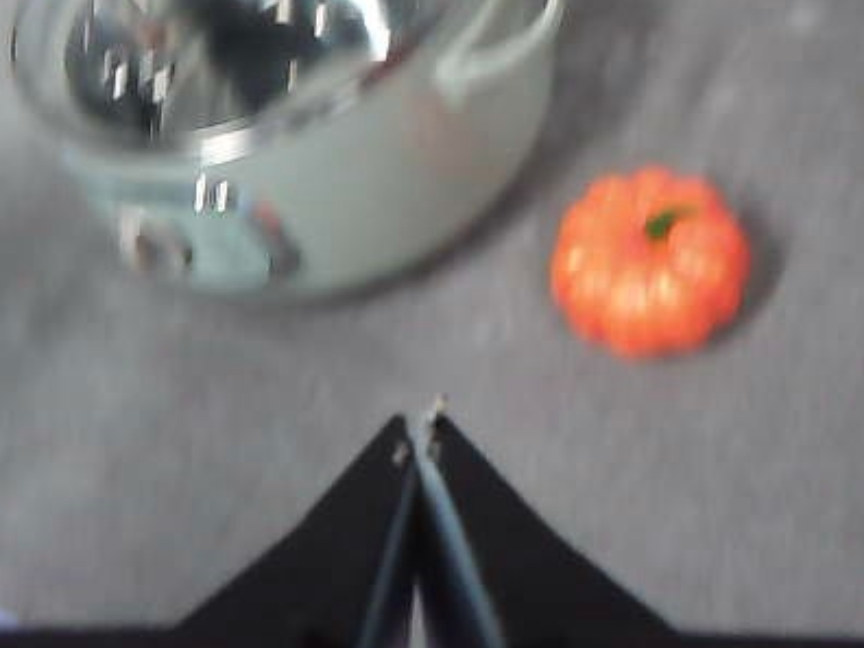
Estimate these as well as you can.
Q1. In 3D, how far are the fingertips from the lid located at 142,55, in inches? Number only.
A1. 17.4

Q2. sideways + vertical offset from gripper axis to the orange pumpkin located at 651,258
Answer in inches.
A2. right by 3.8, down by 3.0

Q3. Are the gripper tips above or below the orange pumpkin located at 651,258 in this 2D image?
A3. below

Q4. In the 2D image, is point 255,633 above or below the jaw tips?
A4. below

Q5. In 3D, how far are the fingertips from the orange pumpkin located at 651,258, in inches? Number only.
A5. 11.3

